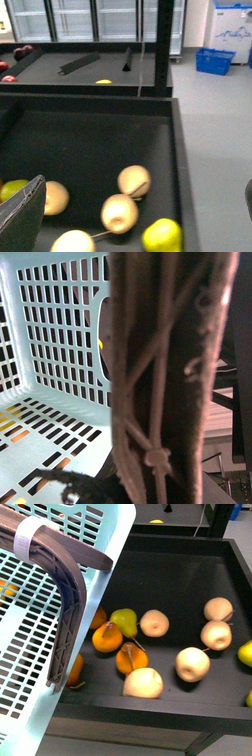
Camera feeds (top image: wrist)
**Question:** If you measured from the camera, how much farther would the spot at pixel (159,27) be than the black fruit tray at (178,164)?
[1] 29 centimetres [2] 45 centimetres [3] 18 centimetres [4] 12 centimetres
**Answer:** [3]

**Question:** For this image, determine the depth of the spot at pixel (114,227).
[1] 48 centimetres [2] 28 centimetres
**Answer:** [1]

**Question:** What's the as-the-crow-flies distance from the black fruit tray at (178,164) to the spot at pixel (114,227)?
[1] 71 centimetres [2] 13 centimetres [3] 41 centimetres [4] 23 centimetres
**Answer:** [4]

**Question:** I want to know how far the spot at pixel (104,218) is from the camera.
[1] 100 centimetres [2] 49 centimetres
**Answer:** [2]

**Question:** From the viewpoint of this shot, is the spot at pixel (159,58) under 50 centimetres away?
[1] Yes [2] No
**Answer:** [2]

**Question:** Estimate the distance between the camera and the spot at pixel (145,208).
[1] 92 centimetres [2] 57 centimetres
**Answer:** [2]

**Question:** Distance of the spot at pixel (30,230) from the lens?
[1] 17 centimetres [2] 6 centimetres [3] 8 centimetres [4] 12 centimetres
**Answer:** [3]

